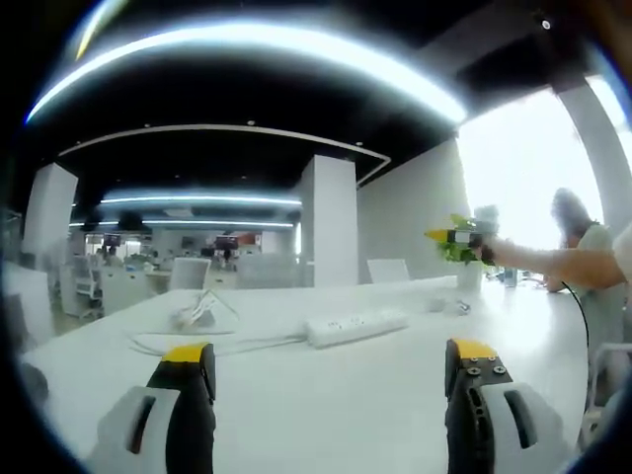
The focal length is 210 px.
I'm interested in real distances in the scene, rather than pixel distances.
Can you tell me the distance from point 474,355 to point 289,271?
1206mm

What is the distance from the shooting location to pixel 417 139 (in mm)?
2335

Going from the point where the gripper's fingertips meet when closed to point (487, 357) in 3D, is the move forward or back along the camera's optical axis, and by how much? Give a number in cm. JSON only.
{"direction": "back", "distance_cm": 5.7}

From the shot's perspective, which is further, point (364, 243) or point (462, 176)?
point (364, 243)

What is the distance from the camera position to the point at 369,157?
3113 millimetres

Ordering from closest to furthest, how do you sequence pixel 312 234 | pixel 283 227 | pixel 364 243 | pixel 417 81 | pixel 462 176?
pixel 417 81 < pixel 462 176 < pixel 312 234 < pixel 364 243 < pixel 283 227

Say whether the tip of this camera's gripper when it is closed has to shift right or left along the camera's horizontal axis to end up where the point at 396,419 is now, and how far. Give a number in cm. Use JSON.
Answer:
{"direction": "right", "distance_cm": 6.2}

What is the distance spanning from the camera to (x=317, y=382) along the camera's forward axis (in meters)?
0.190

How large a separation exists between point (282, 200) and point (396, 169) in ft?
8.340

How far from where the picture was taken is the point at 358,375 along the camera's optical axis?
0.664 feet

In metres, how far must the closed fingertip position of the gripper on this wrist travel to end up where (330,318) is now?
0.224

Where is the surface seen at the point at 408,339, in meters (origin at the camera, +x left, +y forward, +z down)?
(-0.137, 0.300, 0.147)

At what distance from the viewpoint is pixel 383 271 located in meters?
1.565

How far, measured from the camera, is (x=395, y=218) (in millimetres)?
2912

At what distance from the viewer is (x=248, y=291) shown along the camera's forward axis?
75.3cm

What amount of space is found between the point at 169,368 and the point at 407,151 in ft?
10.589

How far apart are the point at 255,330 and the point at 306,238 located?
2.871 m

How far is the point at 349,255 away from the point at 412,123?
2084 mm

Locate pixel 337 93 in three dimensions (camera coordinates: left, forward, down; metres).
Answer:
(-0.140, 1.836, -1.704)

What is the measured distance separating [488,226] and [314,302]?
1.650ft

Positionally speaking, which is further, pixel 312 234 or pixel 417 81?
pixel 312 234

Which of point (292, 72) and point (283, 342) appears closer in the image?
point (283, 342)

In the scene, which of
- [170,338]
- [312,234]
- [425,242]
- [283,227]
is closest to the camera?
[170,338]

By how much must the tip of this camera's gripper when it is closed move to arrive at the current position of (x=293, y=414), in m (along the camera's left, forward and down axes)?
(0.023, 0.011, 0.089)

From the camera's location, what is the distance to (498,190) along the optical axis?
1442 millimetres

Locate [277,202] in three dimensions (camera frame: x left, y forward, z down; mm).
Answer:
(1023, 4473, -1008)

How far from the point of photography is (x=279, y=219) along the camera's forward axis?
15.662 ft
